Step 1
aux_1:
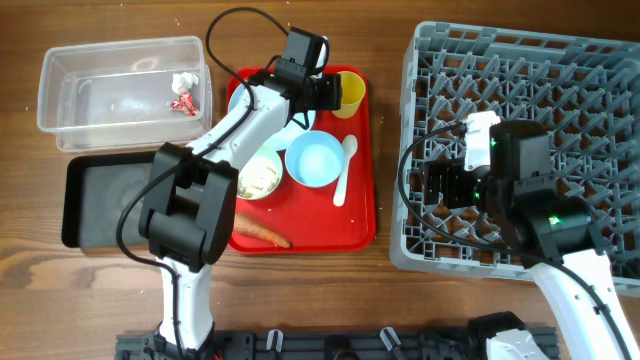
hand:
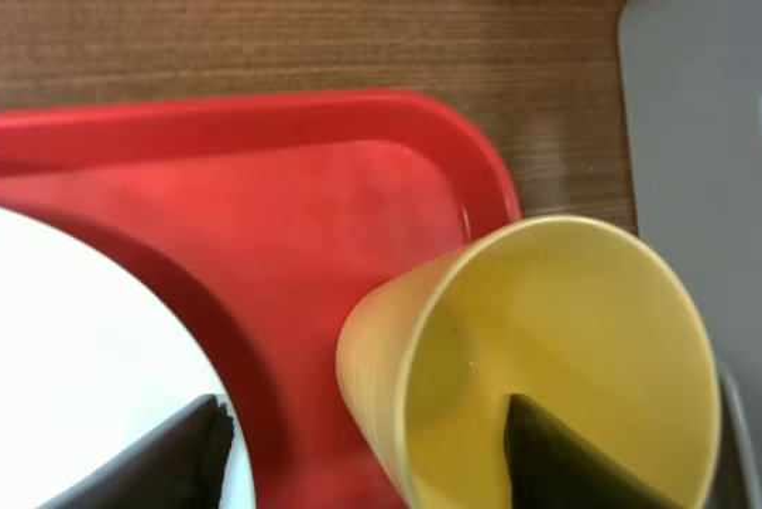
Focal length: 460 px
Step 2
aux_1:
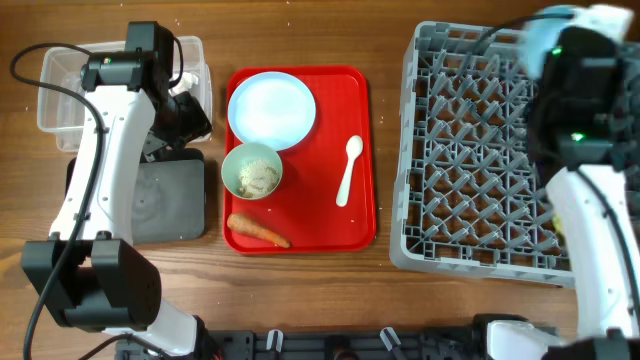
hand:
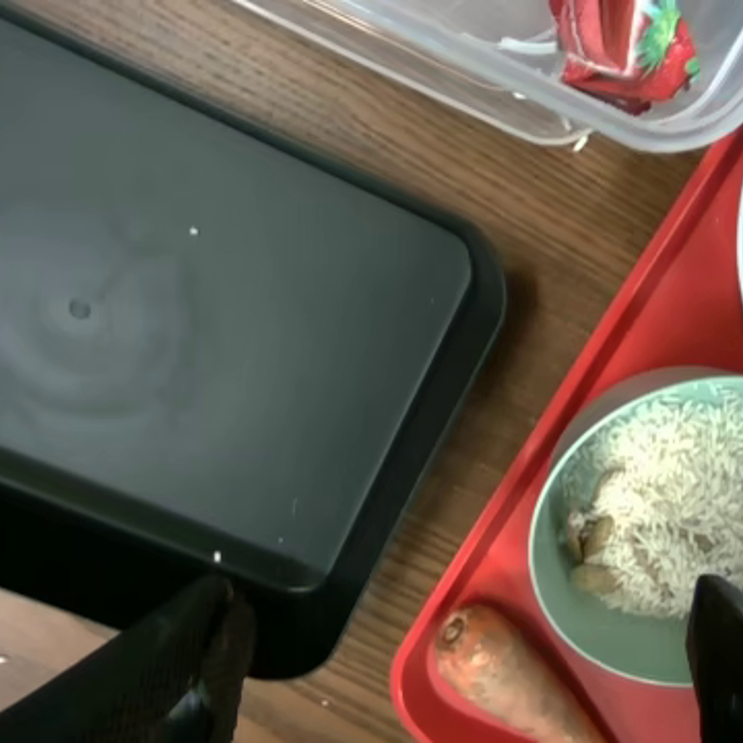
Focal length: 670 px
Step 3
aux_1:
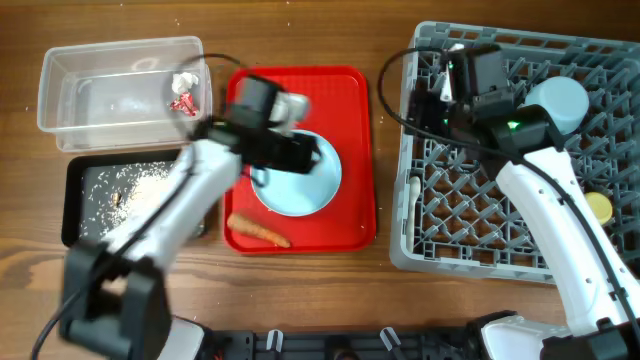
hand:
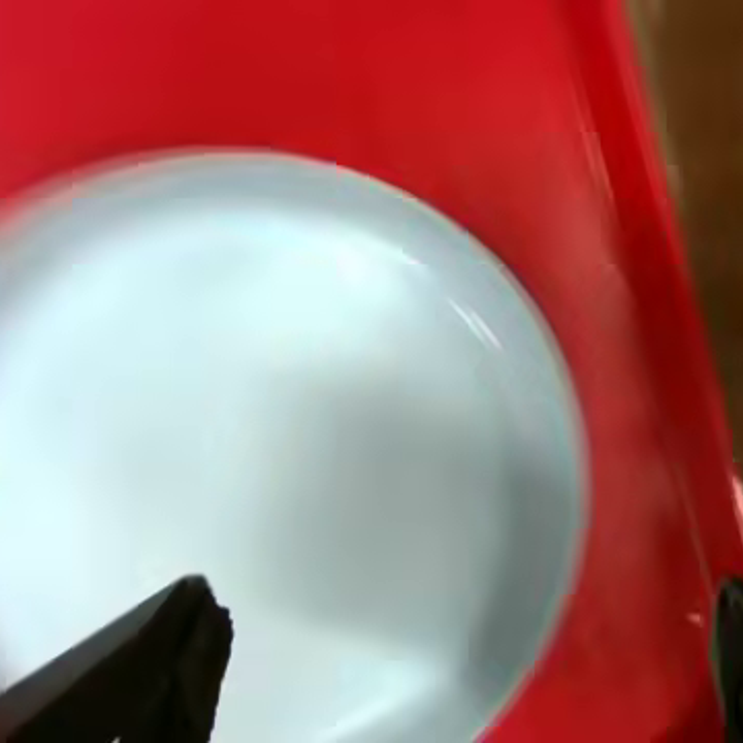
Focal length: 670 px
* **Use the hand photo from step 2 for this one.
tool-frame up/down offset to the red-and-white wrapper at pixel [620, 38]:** 7.4cm up
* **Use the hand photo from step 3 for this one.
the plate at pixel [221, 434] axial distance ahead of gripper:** 8.1cm
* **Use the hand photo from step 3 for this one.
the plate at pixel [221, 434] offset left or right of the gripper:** 6.5cm left
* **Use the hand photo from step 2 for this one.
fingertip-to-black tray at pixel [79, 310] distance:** 21.1cm
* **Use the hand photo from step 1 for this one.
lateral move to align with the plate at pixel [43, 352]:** 9.2cm left
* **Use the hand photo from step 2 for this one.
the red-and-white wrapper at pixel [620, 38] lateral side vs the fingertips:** right
